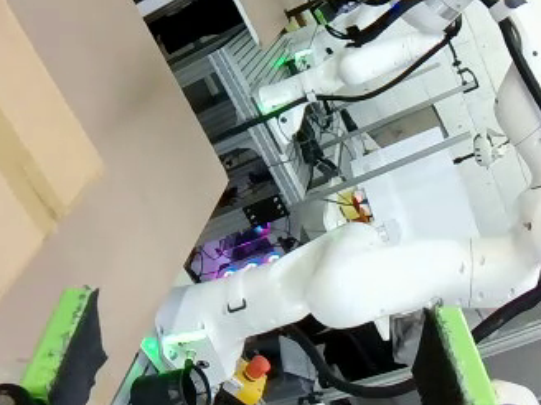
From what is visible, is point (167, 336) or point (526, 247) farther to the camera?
point (167, 336)

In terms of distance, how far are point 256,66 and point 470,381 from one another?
190.0 centimetres

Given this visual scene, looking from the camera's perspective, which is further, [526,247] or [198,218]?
[198,218]

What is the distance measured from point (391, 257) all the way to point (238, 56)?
45.76 inches

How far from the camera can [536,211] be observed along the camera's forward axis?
742 millimetres

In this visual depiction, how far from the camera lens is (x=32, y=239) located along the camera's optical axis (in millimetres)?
477

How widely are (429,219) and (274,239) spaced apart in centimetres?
56.7

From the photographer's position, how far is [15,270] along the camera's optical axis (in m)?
0.448

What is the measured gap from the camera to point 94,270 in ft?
2.288

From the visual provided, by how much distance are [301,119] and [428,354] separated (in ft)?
6.102

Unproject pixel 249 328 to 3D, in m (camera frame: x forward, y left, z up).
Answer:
(0.956, 0.031, -0.205)

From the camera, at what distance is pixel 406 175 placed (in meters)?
2.059

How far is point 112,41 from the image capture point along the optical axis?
2.984 feet

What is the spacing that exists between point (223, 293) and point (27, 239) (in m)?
0.518

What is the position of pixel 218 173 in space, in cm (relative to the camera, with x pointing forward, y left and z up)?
(111.3, 9.6, 5.4)

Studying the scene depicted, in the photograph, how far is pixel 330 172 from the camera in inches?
86.67

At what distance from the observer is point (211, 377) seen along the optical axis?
102.3cm

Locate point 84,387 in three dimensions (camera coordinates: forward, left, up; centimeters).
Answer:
(12.7, 4.1, -4.3)

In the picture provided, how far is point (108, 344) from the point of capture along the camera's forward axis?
2.196 feet

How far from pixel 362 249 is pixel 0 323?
0.528 meters
